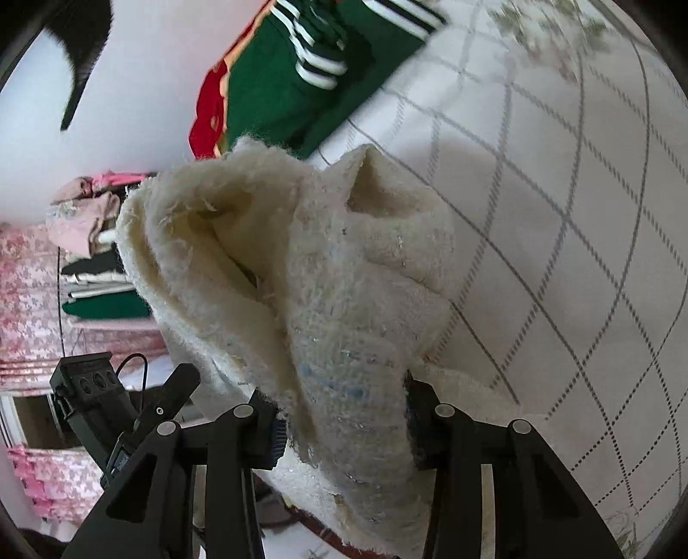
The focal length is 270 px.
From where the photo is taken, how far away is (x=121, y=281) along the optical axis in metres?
1.214

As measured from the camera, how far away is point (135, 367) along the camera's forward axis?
1320 mm

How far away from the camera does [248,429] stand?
0.069 metres

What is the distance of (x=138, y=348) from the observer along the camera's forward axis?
139.6cm

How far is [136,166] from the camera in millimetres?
1174

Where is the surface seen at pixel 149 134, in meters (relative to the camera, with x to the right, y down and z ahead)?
(-1.049, -0.862, 0.965)

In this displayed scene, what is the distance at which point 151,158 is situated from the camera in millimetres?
1176

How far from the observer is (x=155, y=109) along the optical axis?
32.11 inches

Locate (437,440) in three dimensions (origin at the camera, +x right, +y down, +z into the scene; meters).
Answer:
(0.028, 0.043, 0.065)

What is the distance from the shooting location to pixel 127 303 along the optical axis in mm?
1268

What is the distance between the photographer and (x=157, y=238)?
69mm

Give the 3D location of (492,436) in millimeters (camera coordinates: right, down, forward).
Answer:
(46, 44, 63)
